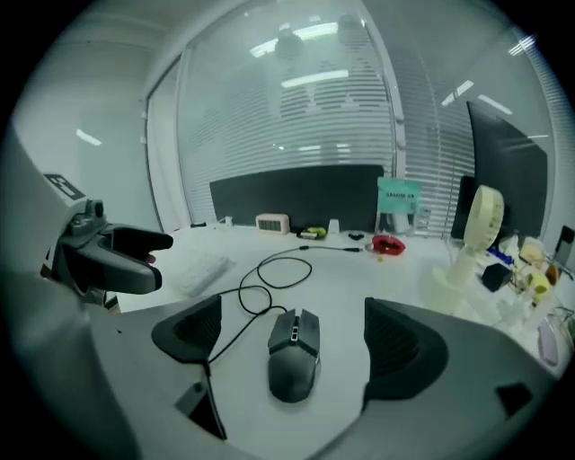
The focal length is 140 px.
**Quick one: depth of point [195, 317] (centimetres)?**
Around 4.9 cm.

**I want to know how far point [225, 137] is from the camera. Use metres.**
About 0.603 m from the camera.

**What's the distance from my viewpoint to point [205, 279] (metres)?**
About 0.283 m from the camera.

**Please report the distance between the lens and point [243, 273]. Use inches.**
It's about 13.0 in away.

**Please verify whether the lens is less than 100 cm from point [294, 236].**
Yes

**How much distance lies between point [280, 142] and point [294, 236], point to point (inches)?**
It comes to 15.7 in.

